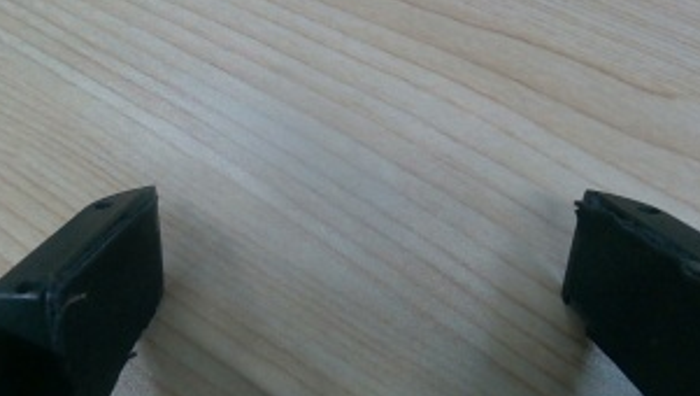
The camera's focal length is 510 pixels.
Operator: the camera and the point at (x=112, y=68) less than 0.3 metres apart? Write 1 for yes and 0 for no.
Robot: 1
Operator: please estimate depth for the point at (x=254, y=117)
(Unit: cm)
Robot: ~12.5 centimetres
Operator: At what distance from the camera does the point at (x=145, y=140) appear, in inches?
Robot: ~4.8 inches
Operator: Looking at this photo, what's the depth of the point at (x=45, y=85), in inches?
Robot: ~5.0 inches
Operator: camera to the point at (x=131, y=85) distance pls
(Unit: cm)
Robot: ~12.8 centimetres
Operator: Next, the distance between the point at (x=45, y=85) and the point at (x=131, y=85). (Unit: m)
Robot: ~0.023 metres
